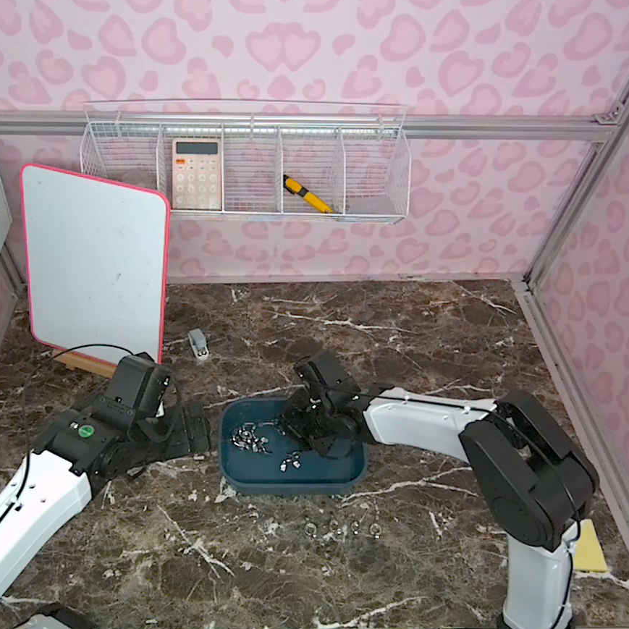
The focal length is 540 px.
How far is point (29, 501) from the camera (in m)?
0.485
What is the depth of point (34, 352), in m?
1.114
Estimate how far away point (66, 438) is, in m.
0.540
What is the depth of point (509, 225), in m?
1.169
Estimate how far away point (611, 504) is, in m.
0.904
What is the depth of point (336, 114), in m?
0.975
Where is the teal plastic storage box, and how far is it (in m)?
(258, 454), 0.958 m
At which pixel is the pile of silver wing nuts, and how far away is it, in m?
(245, 436), 0.970 m
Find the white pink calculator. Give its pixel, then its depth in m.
(197, 163), 0.963 m
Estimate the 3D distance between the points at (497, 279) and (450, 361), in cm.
29.7
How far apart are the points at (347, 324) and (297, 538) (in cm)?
46.5
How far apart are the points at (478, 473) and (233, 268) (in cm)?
81.3
